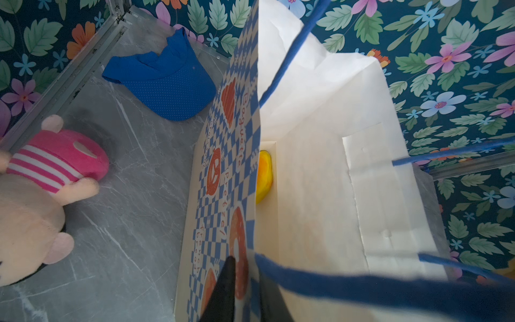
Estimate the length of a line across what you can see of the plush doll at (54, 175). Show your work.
Physical size: about 17.6 cm
Opposite edges: (54, 115), (54, 263)
Size in pixels = 263 - 115 = 148 px
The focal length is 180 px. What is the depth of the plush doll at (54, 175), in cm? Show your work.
Depth = focal length * physical size / size in pixels = 180 * 17.6 / 148 = 21.4 cm
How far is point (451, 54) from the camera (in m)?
0.39
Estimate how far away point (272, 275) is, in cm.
7.3
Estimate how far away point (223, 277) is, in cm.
7.5
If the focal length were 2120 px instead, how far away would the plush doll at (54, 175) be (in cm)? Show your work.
Depth = focal length * physical size / size in pixels = 2120 * 17.6 / 148 = 252.1 cm
